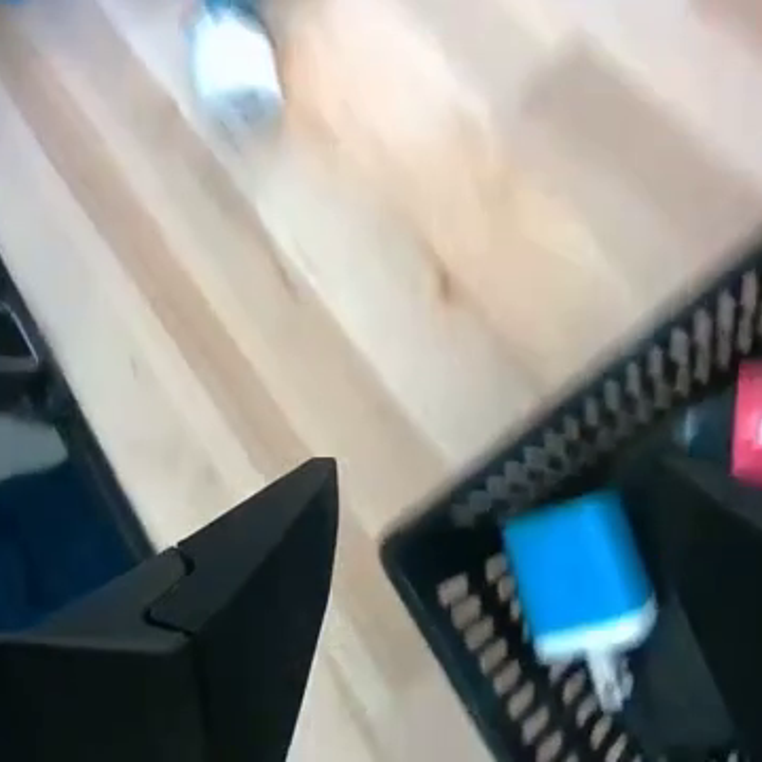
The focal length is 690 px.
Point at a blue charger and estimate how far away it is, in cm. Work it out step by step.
Location: (585, 591)
Edges: (525, 625), (651, 587)
Apparent size = √((651 - 525)² + (625 - 587)²) = 132 px
Real size ≈ 3.7 cm
Distance = focal length × real size / apparent size = 690 × 3.7 / 132 = 19.3 cm
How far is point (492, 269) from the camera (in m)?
0.247
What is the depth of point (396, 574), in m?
0.197
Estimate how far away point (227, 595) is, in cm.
6.5
